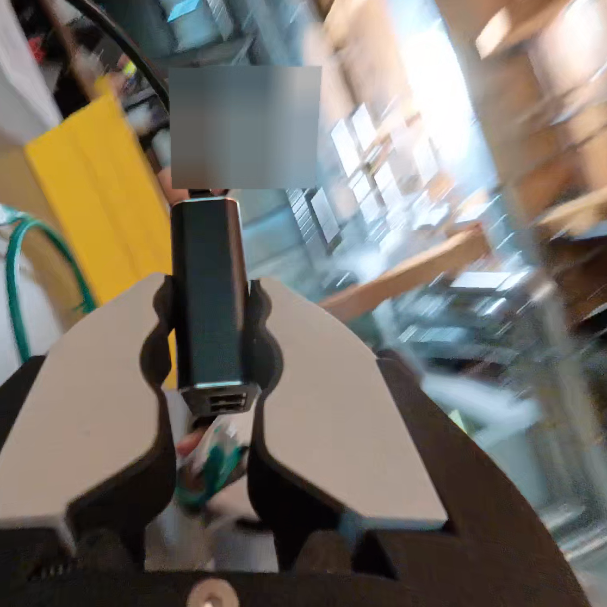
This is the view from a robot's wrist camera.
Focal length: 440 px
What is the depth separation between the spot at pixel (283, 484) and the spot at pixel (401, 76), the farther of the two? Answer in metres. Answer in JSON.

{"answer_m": 4.5}

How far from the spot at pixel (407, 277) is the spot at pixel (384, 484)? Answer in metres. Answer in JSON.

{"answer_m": 3.3}

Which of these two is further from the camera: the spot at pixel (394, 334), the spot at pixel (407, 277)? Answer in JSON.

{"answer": "spot at pixel (394, 334)"}

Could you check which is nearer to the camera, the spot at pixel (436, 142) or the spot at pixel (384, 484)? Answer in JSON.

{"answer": "spot at pixel (384, 484)"}

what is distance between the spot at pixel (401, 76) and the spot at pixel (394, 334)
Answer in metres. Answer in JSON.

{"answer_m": 2.5}

